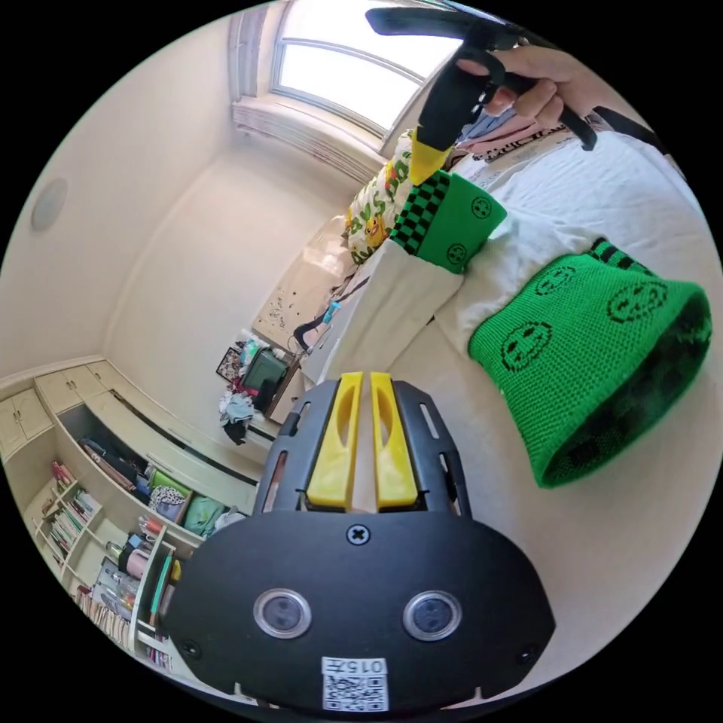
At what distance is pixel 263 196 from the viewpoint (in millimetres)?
2131

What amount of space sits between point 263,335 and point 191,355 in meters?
1.098

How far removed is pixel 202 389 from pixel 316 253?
238.6 cm

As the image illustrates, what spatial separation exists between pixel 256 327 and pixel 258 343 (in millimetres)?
265

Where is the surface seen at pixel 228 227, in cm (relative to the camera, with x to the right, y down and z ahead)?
(-180.6, -187.9, 210.4)

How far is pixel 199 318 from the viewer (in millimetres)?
2235

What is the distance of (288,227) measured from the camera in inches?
91.75

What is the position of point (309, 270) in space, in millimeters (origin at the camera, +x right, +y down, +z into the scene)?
(-692, -1244, 2478)

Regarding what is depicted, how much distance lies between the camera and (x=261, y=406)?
6.937 ft

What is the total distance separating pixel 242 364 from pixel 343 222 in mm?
2278

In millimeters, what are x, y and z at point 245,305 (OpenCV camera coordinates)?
(-1506, -801, 2375)

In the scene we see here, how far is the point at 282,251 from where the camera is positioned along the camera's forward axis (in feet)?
7.807

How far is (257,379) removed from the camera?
7.214 feet

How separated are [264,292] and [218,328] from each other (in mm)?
777

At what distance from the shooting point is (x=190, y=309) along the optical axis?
2170mm

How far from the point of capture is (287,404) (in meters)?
2.065

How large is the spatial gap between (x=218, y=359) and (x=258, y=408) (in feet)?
3.215

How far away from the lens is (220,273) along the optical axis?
7.249ft
